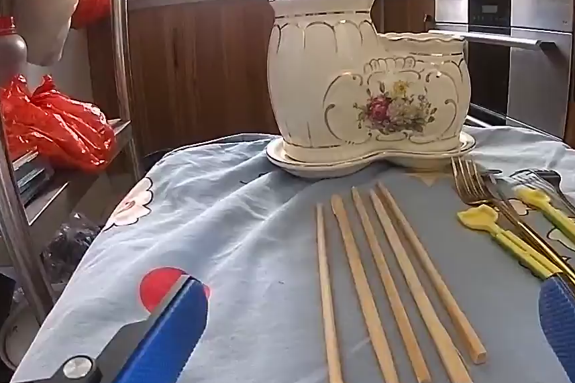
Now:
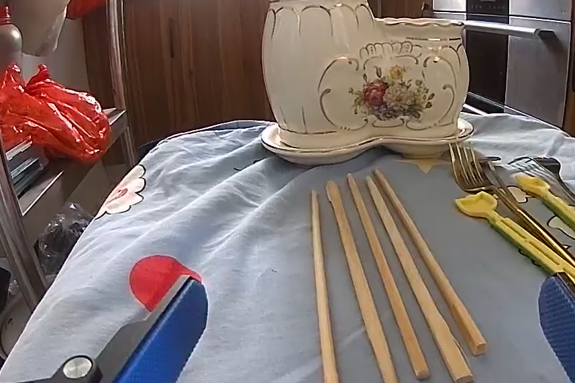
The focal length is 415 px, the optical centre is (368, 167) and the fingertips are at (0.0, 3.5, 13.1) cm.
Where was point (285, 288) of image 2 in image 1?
[291, 299]
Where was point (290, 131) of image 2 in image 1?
[295, 145]
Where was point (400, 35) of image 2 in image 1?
[403, 50]
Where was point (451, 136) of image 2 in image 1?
[453, 149]
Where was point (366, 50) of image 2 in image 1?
[369, 66]
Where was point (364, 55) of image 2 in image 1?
[368, 70]
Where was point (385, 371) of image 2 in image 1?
[389, 380]
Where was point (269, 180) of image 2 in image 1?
[275, 193]
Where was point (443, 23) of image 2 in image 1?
[445, 38]
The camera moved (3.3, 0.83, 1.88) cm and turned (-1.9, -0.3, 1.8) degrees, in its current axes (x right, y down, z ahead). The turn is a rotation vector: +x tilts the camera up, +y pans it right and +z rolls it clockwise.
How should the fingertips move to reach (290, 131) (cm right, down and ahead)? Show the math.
Match in image 1: (295, 145)
Lens distortion: small
With the camera's turn undone = (295, 145) rotated by (1.9, 0.3, -1.8) degrees = (296, 133)
Shift in x = 296 - 290 = 6 px, too small to triangulate
Estimated depth ≈ 32.6 cm
Right of the camera ≈ -6.3 cm
Down from the camera ≈ -2.8 cm
Offset = (right, down, depth) - fingertips = (-6.3, -2.8, 32.6) - (0.0, 3.5, 13.1) = (-6.3, -6.3, 19.5) cm
Is that point where the fingertips would close? no
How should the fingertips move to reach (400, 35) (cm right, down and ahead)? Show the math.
Match in image 1: (403, 50)
Lens distortion: small
With the camera's turn undone = (403, 50) rotated by (1.9, 0.3, -1.8) degrees = (402, 34)
Shift in x = 402 - 400 = 2 px, too small to triangulate
Estimated depth ≈ 31.4 cm
Right of the camera ≈ 2.5 cm
Down from the camera ≈ -10.4 cm
Offset = (right, down, depth) - fingertips = (2.5, -10.4, 31.4) - (0.0, 3.5, 13.1) = (2.5, -13.9, 18.3) cm
Is that point where the fingertips would close? no
